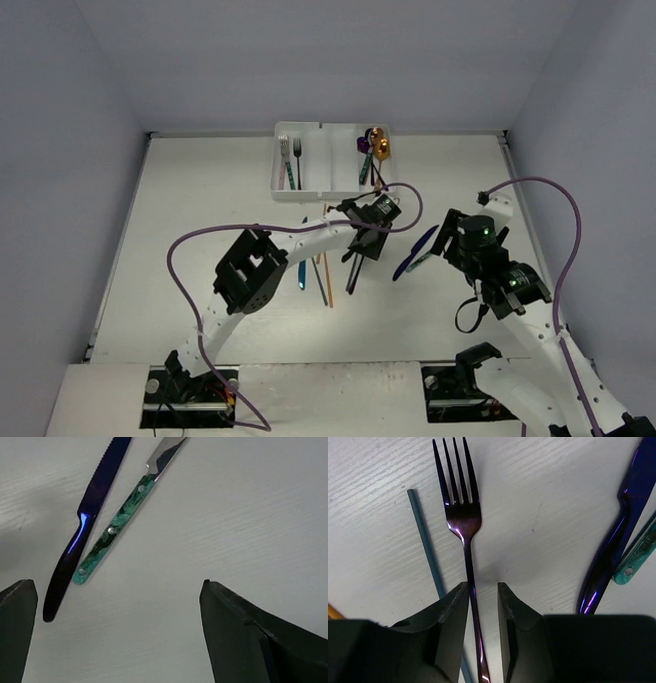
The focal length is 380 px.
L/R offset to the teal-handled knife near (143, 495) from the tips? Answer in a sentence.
The side offset from the fingertips to the teal-handled knife near (143, 495) works out to 2.3 centimetres to the right.
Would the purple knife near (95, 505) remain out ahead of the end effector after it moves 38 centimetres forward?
No
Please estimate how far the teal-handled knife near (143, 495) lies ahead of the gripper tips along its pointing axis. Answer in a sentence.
The fingertips would draw even with the teal-handled knife near (143, 495) after a forward move of 16.4 centimetres.
